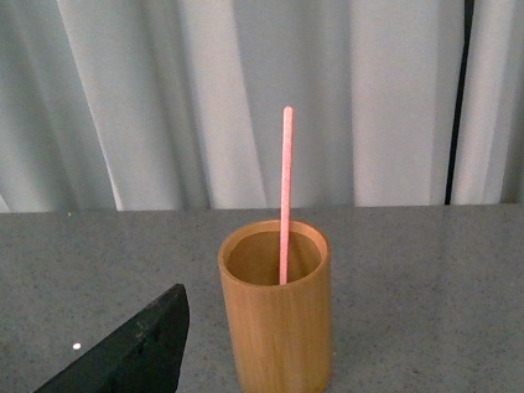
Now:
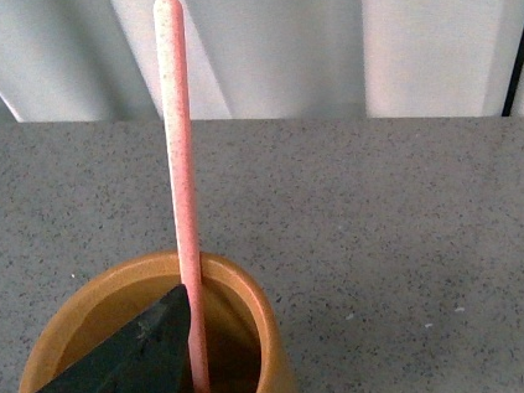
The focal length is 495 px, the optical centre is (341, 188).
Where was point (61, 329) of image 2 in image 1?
[231, 246]
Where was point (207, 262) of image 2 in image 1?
[294, 224]
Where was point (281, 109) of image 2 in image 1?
[299, 201]
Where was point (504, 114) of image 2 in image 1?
[445, 203]
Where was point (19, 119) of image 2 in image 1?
[119, 208]
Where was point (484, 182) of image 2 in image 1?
[432, 239]
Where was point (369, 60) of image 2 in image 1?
[358, 167]
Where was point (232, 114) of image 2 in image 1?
[267, 204]
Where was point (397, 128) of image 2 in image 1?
[376, 211]
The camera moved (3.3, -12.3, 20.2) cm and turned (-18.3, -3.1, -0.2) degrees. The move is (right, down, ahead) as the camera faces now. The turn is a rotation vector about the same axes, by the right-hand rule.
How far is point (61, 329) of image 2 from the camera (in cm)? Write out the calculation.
Same point in image 1: (231, 246)
Lens distortion: small
With the camera's turn undone = (231, 246) rotated by (18.3, 3.1, 0.2) degrees = (258, 86)
Shift in y = 86 - 329 = -243 px
Pixels from centre = 86 - 188 = -102 px
Depth = (focal length × move down - pixels from centre × move ahead) / shift = (495 × (-12.3) - (-102) × 20.2) / (-243) = (-6088.5 - (-2060.4)) / (-243) = -4028.1 / (-243) = 16.6 cm
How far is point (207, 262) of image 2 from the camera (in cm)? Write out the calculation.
Same point in image 1: (294, 224)
Lens distortion: small
With the camera's turn undone = (294, 224) rotated by (18.3, 3.1, 0.2) degrees = (320, 63)
Shift in y = 63 - 262 = -199 px
Pixels from centre = 63 - 188 = -125 px
Depth = (focal length × move down - pixels from centre × move ahead) / shift = (495 × (-12.3) - (-125) × 20.2) / (-199) = (-6088.5 - (-2525)) / (-199) = -3563.5 / (-199) = 17.9 cm
